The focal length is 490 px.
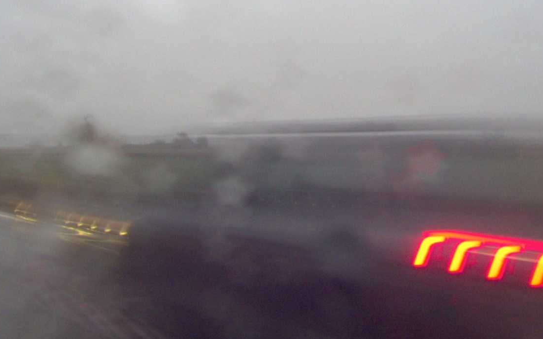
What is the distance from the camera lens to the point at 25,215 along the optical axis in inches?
465

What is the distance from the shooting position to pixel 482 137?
205 cm

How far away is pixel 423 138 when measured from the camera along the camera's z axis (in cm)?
216

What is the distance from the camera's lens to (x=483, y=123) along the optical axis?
2114 mm

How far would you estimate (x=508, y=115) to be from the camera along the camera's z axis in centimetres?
205

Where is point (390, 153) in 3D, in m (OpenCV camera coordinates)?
(0.54, -0.08, 2.22)

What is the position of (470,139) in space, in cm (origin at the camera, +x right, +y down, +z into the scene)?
(99, -15, 244)

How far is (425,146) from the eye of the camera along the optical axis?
2166mm

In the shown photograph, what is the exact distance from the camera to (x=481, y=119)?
2.13m

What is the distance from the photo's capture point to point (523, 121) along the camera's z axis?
2006 millimetres

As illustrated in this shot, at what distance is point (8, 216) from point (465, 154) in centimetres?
1181

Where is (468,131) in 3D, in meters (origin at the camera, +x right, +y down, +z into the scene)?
(0.91, -0.18, 2.28)

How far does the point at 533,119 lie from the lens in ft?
6.55
